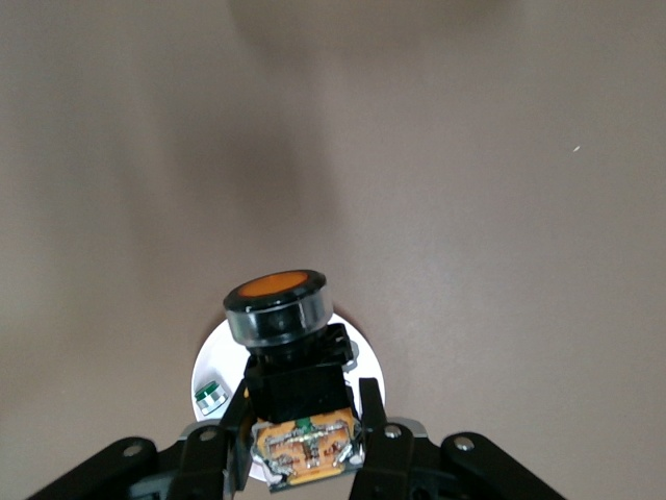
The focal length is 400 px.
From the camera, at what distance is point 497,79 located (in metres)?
0.358

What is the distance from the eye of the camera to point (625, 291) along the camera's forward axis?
375mm

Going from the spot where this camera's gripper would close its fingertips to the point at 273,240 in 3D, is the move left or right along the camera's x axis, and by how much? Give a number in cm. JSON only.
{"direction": "left", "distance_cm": 4.8}

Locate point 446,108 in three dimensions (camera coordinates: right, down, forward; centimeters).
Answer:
(10.1, -12.9, 36.3)

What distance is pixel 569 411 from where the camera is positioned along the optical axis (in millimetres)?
391

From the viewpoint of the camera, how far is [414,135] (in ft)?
1.205

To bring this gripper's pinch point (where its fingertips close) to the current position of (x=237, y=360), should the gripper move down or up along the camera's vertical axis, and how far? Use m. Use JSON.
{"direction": "down", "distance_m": 0.048}

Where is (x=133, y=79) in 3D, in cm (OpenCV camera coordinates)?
(-18.8, -16.0, 37.1)

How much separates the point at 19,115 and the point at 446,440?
0.463 m

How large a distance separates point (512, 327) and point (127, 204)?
388mm

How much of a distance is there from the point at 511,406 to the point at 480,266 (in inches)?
5.67

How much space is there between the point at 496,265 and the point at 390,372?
0.145 meters

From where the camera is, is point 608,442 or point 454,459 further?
point 608,442

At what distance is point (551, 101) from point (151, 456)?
39.8 cm

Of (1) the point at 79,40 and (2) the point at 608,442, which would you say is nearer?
(1) the point at 79,40

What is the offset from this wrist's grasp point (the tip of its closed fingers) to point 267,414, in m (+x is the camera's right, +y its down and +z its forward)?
(-0.011, -0.008, -0.036)

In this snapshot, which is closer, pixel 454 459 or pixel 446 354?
pixel 454 459

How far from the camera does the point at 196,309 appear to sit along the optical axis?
395 millimetres

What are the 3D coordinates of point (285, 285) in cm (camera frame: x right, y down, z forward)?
(-1.6, 1.1, 13.2)

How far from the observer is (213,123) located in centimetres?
37.3

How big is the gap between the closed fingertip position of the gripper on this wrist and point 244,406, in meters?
0.036

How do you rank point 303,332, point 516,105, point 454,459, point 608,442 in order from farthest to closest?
1. point 608,442
2. point 516,105
3. point 303,332
4. point 454,459

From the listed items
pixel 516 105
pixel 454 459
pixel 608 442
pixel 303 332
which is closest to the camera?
pixel 454 459

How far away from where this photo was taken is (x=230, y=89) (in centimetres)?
36.9

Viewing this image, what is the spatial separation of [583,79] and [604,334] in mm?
237

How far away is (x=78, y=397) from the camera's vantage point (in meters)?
0.411

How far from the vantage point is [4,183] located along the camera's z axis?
38.8 cm
